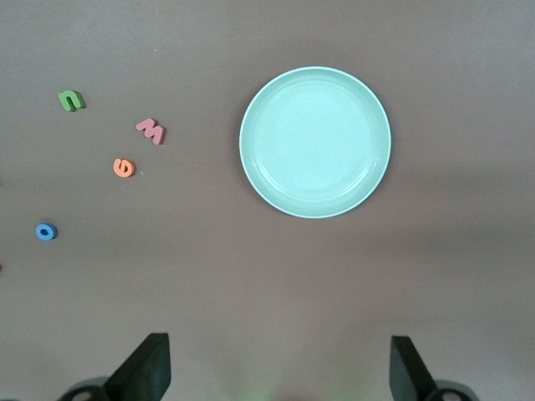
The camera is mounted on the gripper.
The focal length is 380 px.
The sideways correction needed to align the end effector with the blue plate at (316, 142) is 2.5 cm right.
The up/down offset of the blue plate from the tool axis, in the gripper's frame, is 10.7 cm up.
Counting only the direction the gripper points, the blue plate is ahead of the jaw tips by 36.1 cm.
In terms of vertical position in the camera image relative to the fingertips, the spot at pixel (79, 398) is further down.
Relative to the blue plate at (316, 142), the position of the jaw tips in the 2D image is lower.
